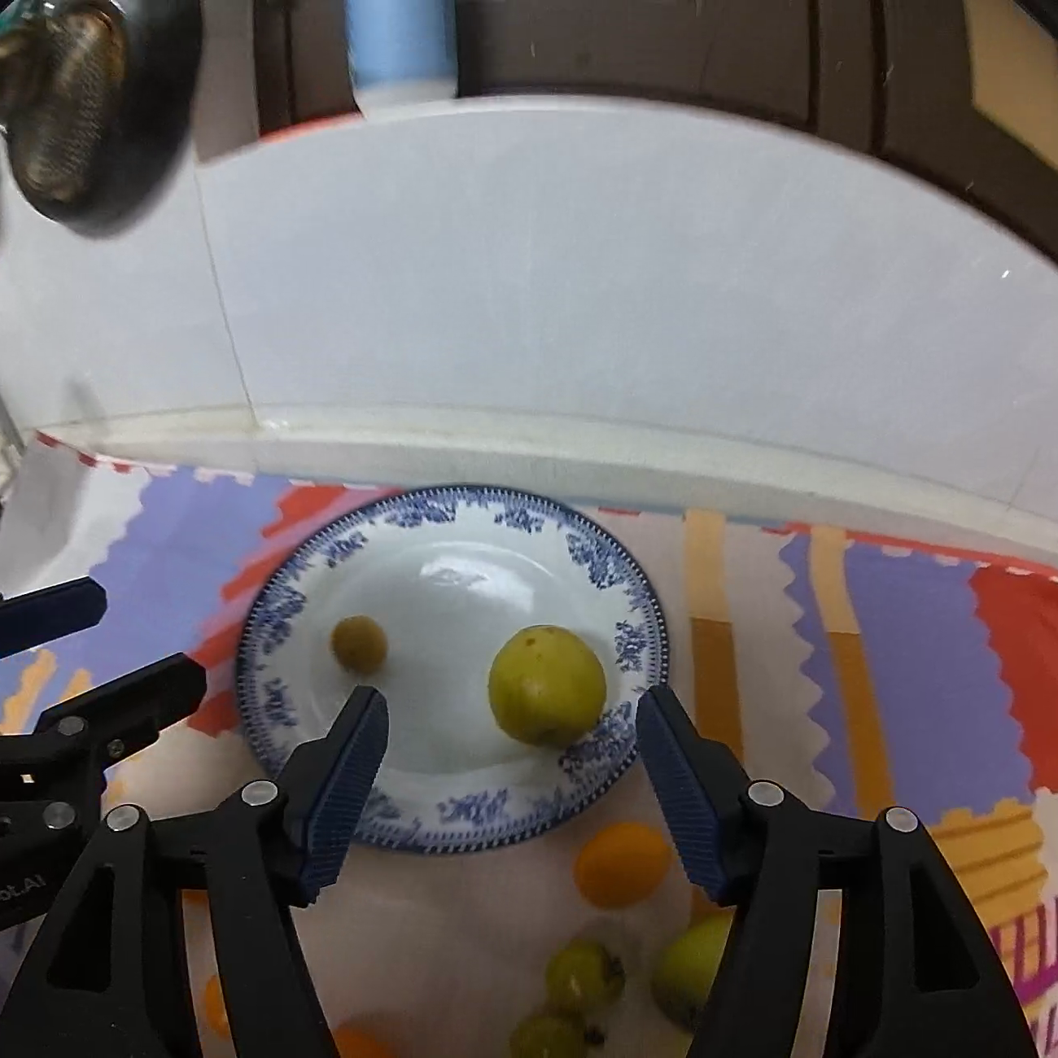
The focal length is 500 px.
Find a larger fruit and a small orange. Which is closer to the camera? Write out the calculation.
Larger fruit: at (544, 681), depth ~ 18.8 cm
Small orange: at (625, 861), depth ~ 15.2 cm
Compare the depths: 15.2 < 18.8
Closer: small orange
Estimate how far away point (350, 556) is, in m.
0.29
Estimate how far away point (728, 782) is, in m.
0.07
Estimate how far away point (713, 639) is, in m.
0.25
